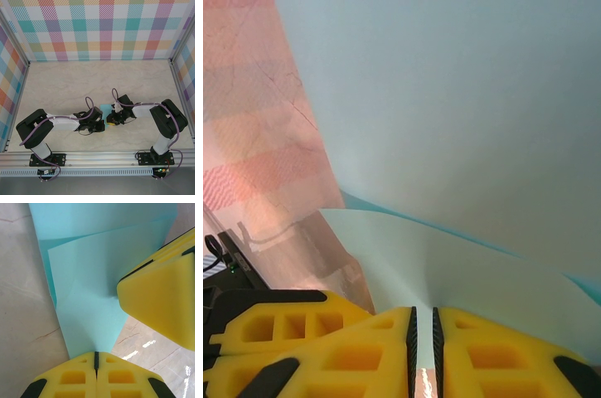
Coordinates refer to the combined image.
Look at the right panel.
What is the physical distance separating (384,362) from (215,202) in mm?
436

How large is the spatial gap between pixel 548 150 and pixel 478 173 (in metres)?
0.02

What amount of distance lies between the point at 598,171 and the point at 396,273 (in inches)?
2.95

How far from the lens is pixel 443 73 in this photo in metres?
0.06

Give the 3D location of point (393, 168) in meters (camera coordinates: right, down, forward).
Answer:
(-0.002, -0.008, 0.085)

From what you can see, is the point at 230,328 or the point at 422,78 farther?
the point at 230,328

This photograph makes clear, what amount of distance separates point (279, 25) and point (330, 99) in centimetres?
3.1

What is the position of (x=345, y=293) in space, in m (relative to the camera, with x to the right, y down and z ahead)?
(-0.027, 0.046, 0.160)

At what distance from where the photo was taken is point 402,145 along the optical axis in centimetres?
7.9

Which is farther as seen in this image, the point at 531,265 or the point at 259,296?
the point at 259,296

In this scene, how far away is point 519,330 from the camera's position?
0.236 ft

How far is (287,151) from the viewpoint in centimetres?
14.3

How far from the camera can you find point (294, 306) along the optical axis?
0.13 metres

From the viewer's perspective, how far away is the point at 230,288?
0.40 metres

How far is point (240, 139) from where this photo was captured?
0.20 metres

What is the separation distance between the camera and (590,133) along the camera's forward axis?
0.04m

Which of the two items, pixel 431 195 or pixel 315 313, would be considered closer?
pixel 431 195
